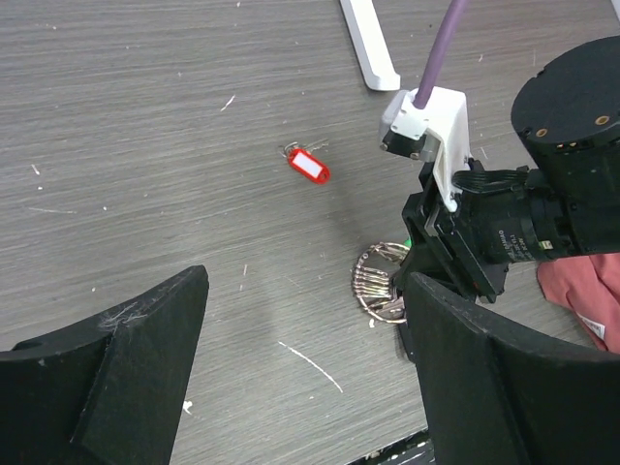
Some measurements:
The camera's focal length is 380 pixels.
lens-to-spot at 152,430 distance - 99 millimeters
distance from camera to the spot at 417,20 - 485 millimeters
the spot at 331,272 camera depth - 384 millimeters
